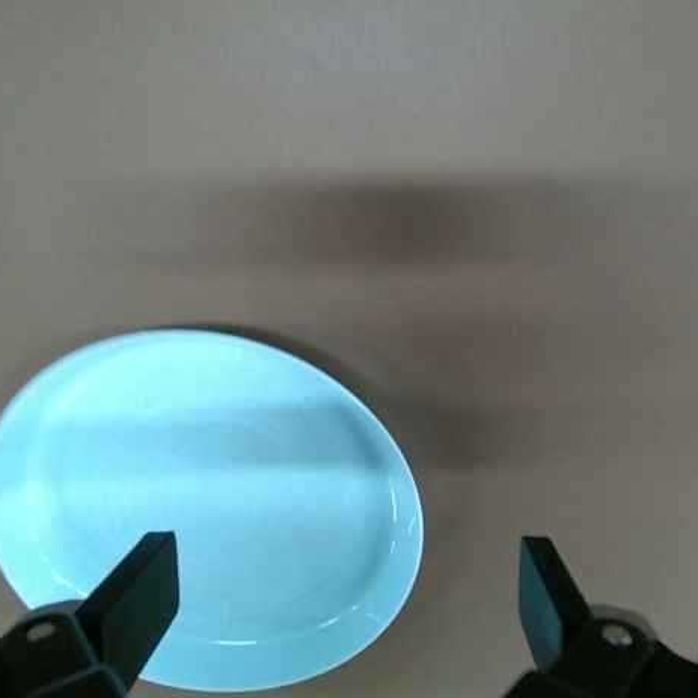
Q1. What's the approach distance from the fingertips to the pale blue plate located at 195,502? I need it in m.
A1. 0.099 m.

Q2. How far to the side of the end effector does the pale blue plate located at 195,502 lie? I need it in m.
A2. Left by 0.078 m.

